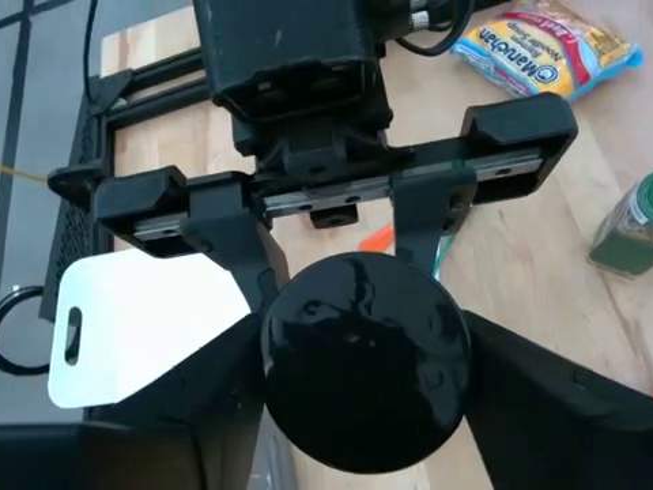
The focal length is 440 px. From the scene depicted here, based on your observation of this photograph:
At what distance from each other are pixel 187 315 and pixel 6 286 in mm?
1650

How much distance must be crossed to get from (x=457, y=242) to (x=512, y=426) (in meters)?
0.364

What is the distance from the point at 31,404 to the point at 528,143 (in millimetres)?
1742

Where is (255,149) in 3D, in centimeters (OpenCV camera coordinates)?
(-2.8, -3.7, 16.9)

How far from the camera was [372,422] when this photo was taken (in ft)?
0.289

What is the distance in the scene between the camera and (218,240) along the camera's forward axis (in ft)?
0.539

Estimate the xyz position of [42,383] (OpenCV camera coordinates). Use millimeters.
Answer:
(-956, 465, 1439)

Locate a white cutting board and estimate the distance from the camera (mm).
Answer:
(135,327), 425 mm

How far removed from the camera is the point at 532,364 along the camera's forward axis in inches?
2.98

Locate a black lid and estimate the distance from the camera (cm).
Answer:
[365, 357], 8.9 cm

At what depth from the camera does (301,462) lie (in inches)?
15.36

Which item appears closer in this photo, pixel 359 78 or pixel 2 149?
pixel 359 78

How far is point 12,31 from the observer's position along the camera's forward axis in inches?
85.11

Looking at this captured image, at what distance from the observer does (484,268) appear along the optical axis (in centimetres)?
41.3

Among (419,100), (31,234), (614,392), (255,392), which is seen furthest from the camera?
(31,234)

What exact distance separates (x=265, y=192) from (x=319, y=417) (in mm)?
109

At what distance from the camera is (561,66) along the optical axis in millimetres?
419

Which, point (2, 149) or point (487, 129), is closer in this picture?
point (487, 129)

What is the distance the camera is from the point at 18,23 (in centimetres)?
217.8
